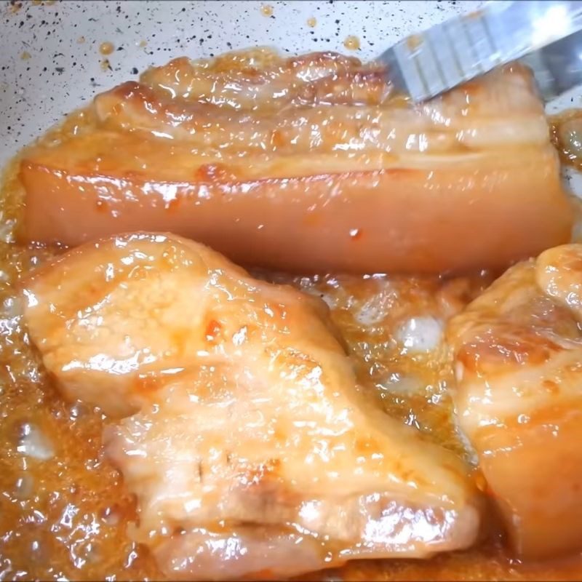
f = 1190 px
the pork belly slice located at (308, 173) z distance from camera:
314 millimetres
true length of the pork belly slice located at (308, 173):
145 millimetres
the pork belly slice located at (308, 173) span across:
57 millimetres
